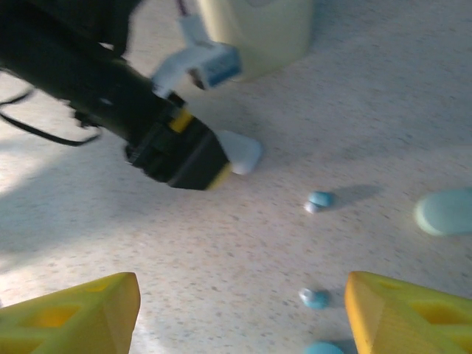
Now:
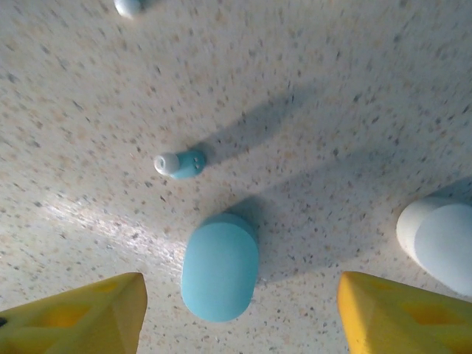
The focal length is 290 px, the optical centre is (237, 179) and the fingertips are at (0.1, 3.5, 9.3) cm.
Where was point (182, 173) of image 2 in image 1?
[314, 304]
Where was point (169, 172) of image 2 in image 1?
[306, 300]
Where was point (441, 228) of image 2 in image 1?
out of view
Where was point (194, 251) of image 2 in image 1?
out of view
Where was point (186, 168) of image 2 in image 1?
[316, 302]
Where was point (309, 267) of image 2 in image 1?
out of view
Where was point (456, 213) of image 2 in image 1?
out of view
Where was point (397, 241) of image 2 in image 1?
out of view
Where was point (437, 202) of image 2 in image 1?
out of view
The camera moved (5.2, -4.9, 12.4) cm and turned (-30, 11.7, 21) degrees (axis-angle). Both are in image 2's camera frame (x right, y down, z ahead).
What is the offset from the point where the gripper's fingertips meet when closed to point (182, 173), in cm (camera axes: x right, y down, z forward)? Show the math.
In image 1: (314, 304)
Lens distortion: small
Corrected for the turn = (314, 304) rotated by (30, -11.7, -21) degrees = (260, 124)
Parallax in x = 260 - 182 = 78 px
Pixels from centre = 260 - 237 = 23 px
Depth = (focal length * move right - pixels from centre * move ahead) / parallax = (290 * 5.2 - 23 * 12.4) / 78 = (1508 - 285.2) / 78 = 1222.8 / 78 = 15.7 cm
Right of the camera = (x - centre x) * depth / focal length = (182 - 237) * 15.7 / 290 = -3.0 cm
Down from the camera = (y - centre y) * depth / focal length = (173 - 179) * 15.7 / 290 = -0.3 cm
From the fingertips = (right, down, depth) - fingertips = (-3.0, -0.3, 15.7) - (0.1, 3.5, 9.3) = (-3.1, -3.8, 6.4) cm
Would closing now pinch that exact spot? no
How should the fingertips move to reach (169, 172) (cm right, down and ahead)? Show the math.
In image 1: (306, 300)
Lens distortion: small
Corrected for the turn = (306, 300) rotated by (30, -11.7, -21) degrees = (252, 124)
Parallax in x = 252 - 169 = 83 px
Pixels from centre = 252 - 237 = 15 px
Depth = (focal length * move right - pixels from centre * move ahead) / parallax = (290 * 5.2 - 15 * 12.4) / 83 = (1508 - 186) / 83 = 1322 / 83 = 15.9 cm
Right of the camera = (x - centre x) * depth / focal length = (169 - 237) * 15.9 / 290 = -3.7 cm
Down from the camera = (y - centre y) * depth / focal length = (172 - 179) * 15.9 / 290 = -0.4 cm
From the fingertips = (right, down, depth) - fingertips = (-3.7, -0.4, 15.9) - (0.1, 3.5, 9.3) = (-3.8, -3.9, 6.6) cm
Would closing now pinch that exact spot? no
